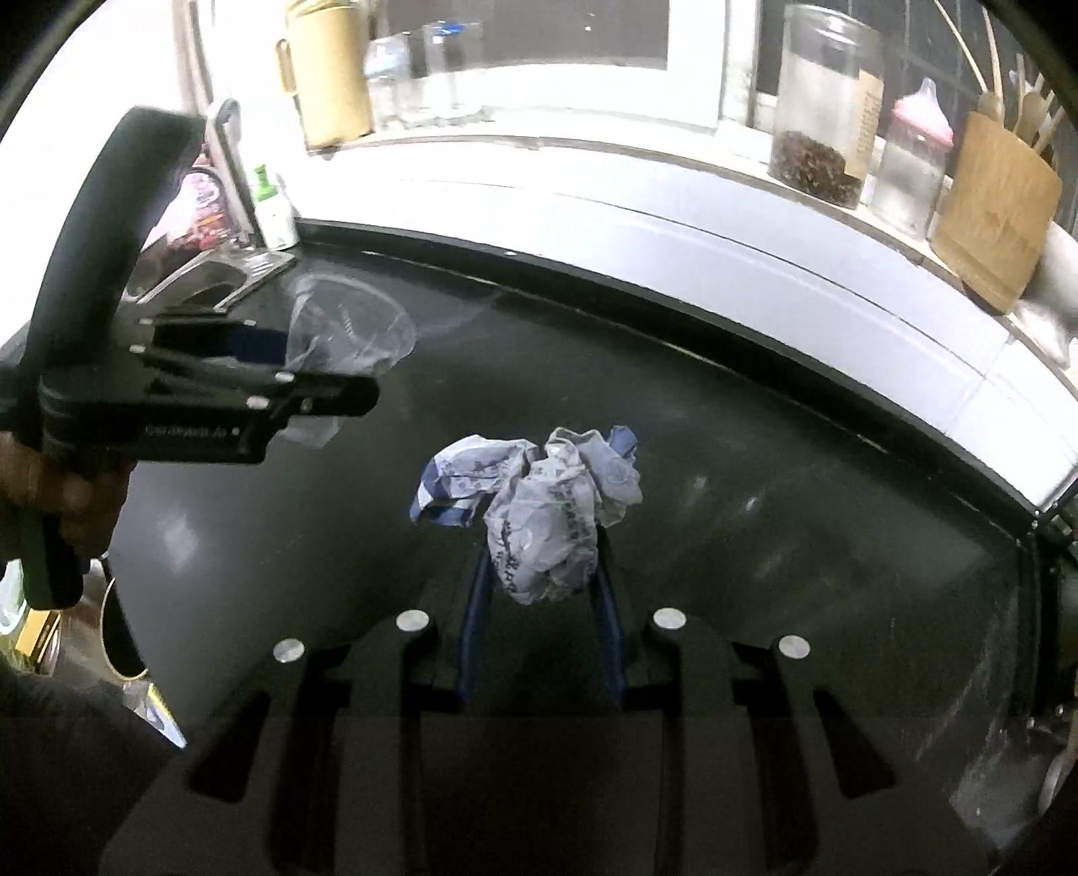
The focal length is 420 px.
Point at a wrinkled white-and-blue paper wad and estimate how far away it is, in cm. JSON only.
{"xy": [552, 503], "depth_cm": 10.9}
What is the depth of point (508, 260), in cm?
40.4
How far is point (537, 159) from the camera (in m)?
0.316
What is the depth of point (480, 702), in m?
0.186
